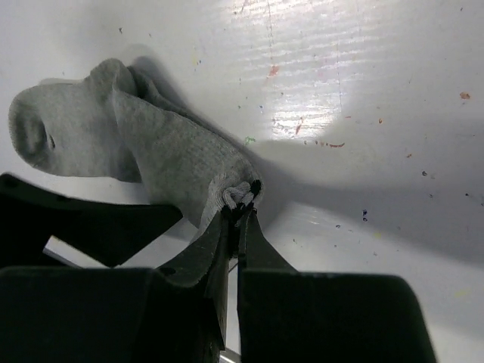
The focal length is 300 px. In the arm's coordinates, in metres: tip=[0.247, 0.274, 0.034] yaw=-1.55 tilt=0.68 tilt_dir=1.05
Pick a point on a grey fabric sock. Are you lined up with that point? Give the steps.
Grey fabric sock: at (108, 125)
Spot straight below the gripper: (258, 198)
Offset right in the picture ≈ -0.119 m
Offset up in the picture ≈ 0.020 m
Picture right, in the arm's axes = (cos(yaw), sin(yaw)) = (cos(-1.55), sin(-1.55)) = (0.021, -1.000)
Picture up, in the arm's axes = (-sin(yaw), cos(yaw)) = (1.000, 0.021)
Move = offset right * picture right + offset up * picture up = -0.119 * (0.021, -1.000) + 0.020 * (1.000, 0.021) = (0.018, 0.119) m
Target = tip + move = (0.247, 0.274) + (0.018, 0.119) = (0.265, 0.393) m
Length of the move = sqrt(0.018^2 + 0.119^2) = 0.120 m
Lined up (within 0.02 m)? 0.120 >= 0.02, so no
